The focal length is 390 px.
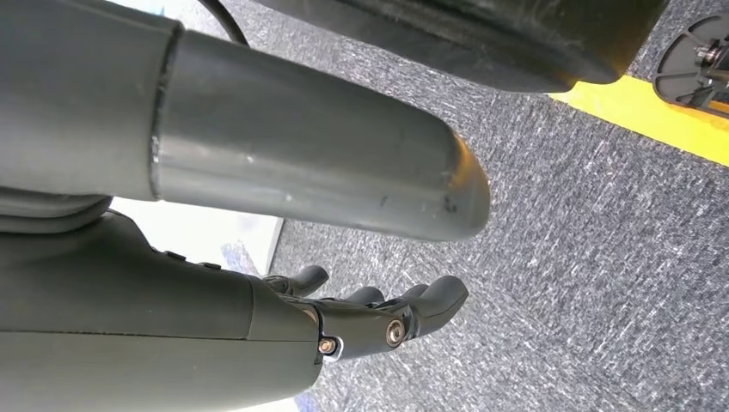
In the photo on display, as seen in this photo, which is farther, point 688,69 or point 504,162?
point 504,162

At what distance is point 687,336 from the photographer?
379mm

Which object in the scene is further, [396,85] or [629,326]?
[396,85]

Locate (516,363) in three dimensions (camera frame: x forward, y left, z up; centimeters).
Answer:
(50.1, -19.8, -20.8)

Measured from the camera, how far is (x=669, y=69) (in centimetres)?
38.1

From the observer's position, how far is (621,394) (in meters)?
0.418

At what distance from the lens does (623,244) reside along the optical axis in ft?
1.370

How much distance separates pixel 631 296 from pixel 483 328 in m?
0.188

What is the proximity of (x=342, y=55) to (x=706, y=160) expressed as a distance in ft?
1.922

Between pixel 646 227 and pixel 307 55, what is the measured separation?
69.1 cm

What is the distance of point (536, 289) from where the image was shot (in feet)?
1.584

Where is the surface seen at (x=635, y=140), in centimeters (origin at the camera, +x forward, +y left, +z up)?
(40.9, -29.1, 7.0)

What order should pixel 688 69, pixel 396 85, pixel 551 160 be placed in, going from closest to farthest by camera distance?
1. pixel 688 69
2. pixel 551 160
3. pixel 396 85

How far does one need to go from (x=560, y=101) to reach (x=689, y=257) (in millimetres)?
216

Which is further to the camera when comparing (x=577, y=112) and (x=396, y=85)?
(x=396, y=85)

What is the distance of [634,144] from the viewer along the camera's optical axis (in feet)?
1.345

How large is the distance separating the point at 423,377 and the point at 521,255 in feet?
0.851

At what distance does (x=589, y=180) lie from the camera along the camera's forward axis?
441 millimetres

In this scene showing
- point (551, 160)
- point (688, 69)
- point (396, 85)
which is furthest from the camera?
point (396, 85)

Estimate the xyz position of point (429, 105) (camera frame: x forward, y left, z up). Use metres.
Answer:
(0.603, -0.102, 0.157)

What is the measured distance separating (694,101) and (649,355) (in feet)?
0.856

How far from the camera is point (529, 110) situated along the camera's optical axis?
492mm

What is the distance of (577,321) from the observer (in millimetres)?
449
